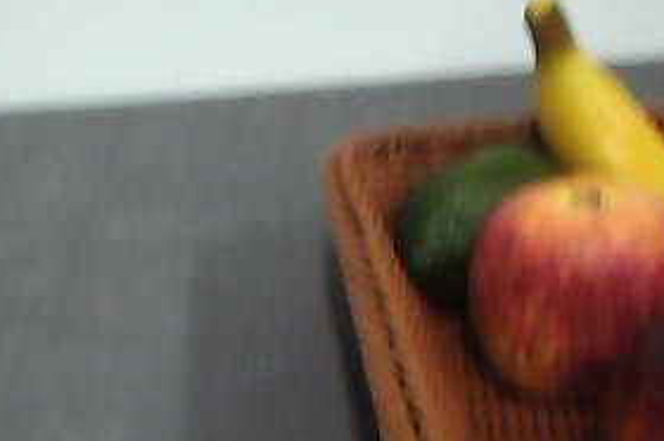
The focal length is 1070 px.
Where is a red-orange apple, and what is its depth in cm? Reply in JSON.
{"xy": [582, 257], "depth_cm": 32.4}
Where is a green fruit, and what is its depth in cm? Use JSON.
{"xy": [439, 221], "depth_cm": 39.3}
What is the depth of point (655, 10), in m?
0.72
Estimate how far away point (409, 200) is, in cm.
41.3
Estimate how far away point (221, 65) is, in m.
0.72
